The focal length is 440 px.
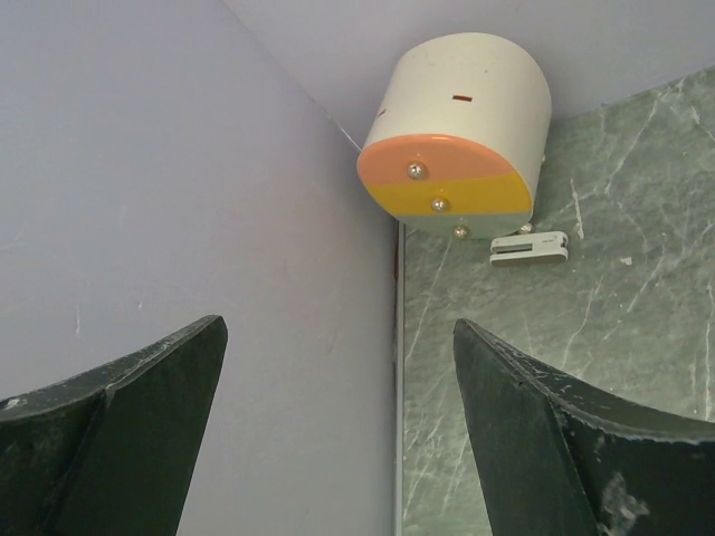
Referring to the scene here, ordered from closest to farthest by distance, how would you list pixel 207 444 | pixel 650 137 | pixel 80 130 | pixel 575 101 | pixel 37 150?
pixel 37 150, pixel 80 130, pixel 207 444, pixel 650 137, pixel 575 101

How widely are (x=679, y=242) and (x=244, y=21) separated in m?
0.629

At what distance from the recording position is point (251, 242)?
50.4cm

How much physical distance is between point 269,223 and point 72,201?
229mm

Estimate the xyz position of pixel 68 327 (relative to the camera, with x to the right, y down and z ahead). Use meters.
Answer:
(-0.212, 0.042, 0.319)

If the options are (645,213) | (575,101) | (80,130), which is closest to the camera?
(80,130)

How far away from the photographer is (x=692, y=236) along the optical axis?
0.529 meters

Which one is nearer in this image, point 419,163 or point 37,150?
point 37,150

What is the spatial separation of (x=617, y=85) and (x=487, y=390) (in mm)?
705

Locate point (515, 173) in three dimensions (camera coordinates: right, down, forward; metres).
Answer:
(0.185, -0.113, 0.507)

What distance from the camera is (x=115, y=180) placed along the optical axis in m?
0.379

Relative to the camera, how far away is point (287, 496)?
1.514 feet

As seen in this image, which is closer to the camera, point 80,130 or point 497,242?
point 80,130

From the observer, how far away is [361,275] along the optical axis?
2.260 feet

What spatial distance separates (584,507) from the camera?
7.3 cm

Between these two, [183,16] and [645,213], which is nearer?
[183,16]

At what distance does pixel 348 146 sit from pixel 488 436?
68.4 centimetres

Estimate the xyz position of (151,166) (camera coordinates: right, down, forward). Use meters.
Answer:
(-0.194, -0.099, 0.413)

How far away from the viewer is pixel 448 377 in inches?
24.68

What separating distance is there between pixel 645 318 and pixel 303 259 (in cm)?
42.6

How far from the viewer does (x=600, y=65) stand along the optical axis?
620 mm

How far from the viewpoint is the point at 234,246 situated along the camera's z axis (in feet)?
1.573

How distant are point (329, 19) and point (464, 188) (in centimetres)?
29.1
